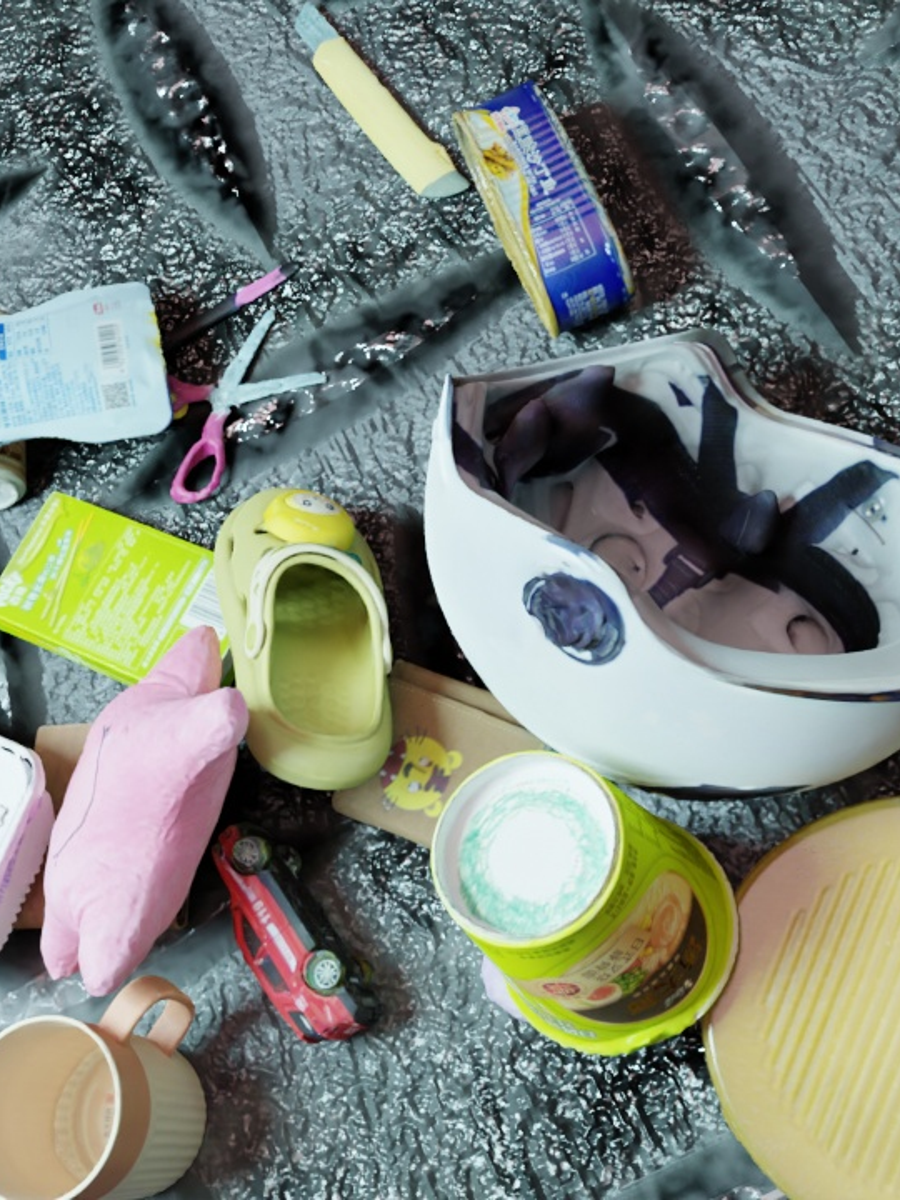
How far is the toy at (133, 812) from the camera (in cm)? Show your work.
Edges: (215, 634), (84, 987)
Physical size ≈ 18.6 cm
Size in pixels = √((215 - 84)² + (987 - 634)²) = 377 px
Focal length ≈ 1530 px
Depth = focal length · physical size / size in pixels = 1530 · 18.6 / 377 = 75.5 cm
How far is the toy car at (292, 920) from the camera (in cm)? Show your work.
Edges: (221, 830), (353, 1036)
Physical size ≈ 12.1 cm
Size in pixels = √((353 - 221)² + (1036 - 830)²) = 245 px
Depth = focal length · physical size / size in pixels = 1530 · 12.1 / 245 = 75.6 cm
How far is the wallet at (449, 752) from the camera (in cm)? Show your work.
Edges: (479, 688), (407, 840)
Physical size ≈ 8.5 cm
Size in pixels = √((479 - 407)² + (840 - 688)²) = 168 px
Depth = focal length · physical size / size in pixels = 1530 · 8.5 / 168 = 77.4 cm
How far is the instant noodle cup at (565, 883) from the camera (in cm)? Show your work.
Edges: (439, 817), (716, 999)
Physical size ≈ 13.9 cm
Size in pixels = √((716 - 439)² + (999 - 817)²) = 331 px
Depth = focal length · physical size / size in pixels = 1530 · 13.9 / 331 = 64.3 cm
